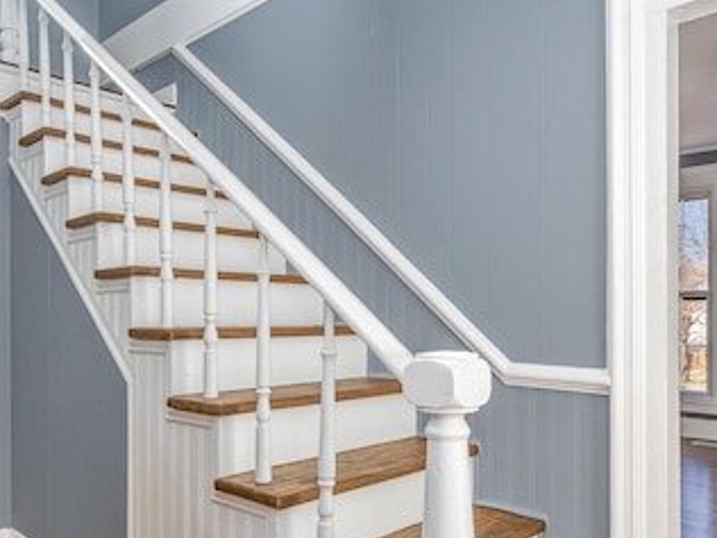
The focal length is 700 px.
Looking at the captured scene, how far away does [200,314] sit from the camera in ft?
7.65

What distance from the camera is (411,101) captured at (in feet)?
8.31

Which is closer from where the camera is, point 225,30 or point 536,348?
point 536,348

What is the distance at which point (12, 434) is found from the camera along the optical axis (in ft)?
9.89

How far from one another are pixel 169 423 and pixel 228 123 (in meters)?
1.76

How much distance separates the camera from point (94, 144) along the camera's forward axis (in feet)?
8.34

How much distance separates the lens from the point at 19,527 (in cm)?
291

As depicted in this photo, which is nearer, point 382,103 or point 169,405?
point 169,405

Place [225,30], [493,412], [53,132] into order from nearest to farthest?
[493,412] < [53,132] < [225,30]

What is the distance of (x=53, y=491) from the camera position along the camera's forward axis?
264cm

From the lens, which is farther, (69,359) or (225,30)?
(225,30)

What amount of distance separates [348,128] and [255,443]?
4.59 ft

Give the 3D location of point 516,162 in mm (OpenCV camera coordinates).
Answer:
(489, -325, 2211)

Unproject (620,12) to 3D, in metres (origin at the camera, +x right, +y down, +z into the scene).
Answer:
(0.71, -0.69, 1.96)

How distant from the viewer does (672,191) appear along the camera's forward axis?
194 centimetres

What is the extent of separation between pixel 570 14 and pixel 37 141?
2072mm

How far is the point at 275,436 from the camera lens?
6.46 feet

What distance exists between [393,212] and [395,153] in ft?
0.70

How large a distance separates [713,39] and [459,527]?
3128 mm

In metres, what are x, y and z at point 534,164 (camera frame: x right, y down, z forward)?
(0.53, -0.31, 2.17)

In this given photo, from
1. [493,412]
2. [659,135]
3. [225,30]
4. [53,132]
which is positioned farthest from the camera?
[225,30]

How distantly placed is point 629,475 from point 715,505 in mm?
2181

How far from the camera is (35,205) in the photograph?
112 inches
